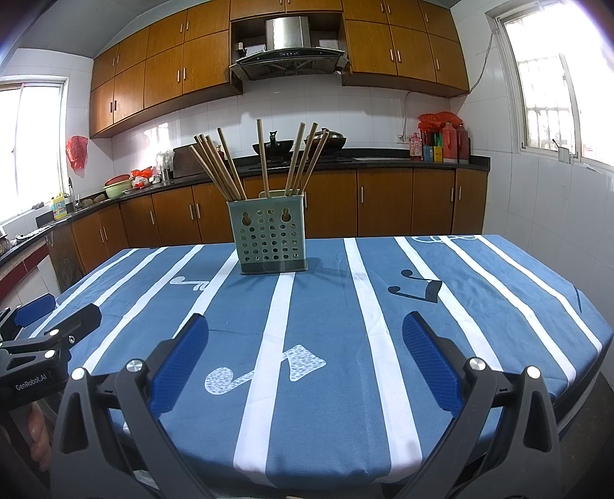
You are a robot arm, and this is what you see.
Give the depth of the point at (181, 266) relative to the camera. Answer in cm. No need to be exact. About 49 cm.
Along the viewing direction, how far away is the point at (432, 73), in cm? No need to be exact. About 132 cm.
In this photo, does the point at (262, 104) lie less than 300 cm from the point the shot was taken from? Yes.
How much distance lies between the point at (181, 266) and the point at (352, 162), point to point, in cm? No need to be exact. About 129 cm.
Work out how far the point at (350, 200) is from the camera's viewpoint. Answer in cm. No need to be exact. About 156 cm.
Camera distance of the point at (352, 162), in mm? About 1459 mm.
